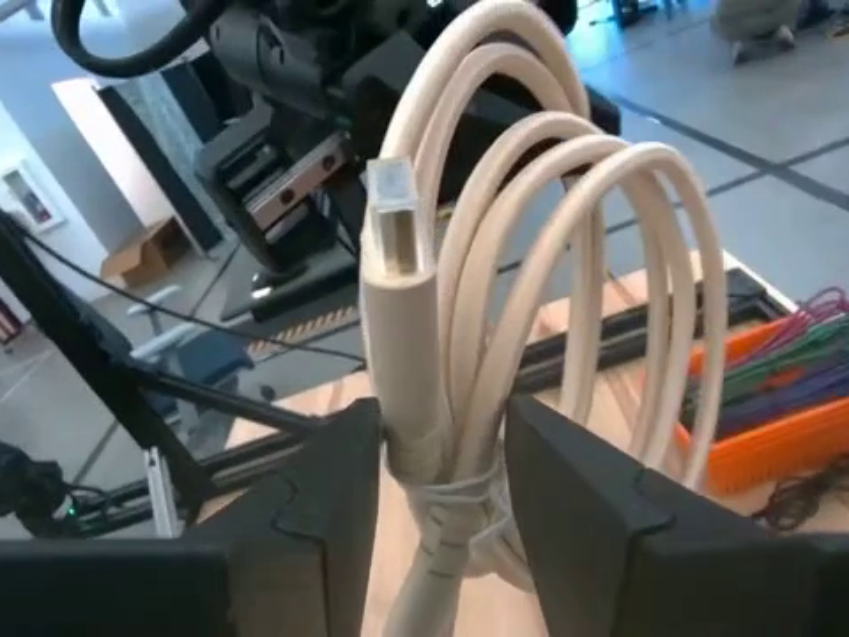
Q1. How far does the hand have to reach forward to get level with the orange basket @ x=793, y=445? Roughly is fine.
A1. ~11 inches

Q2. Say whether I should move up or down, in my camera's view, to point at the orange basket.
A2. Down

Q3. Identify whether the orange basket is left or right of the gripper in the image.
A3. Right

